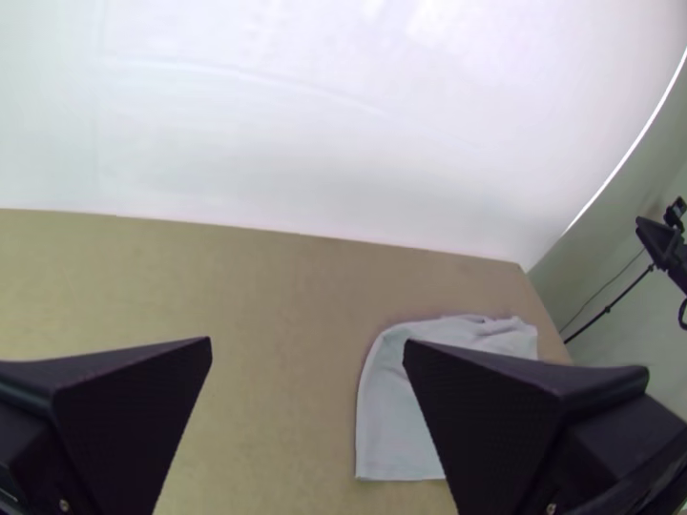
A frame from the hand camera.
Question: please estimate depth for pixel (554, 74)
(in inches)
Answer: Maybe 17.3in.

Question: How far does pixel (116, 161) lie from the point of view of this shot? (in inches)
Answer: About 13.4in.

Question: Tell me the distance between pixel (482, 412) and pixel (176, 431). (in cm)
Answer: Straight line: 7.8cm.

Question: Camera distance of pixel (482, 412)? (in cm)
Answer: That's 6.4cm.

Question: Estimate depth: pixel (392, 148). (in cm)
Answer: Looks like 48.4cm.

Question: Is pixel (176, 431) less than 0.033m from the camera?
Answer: no

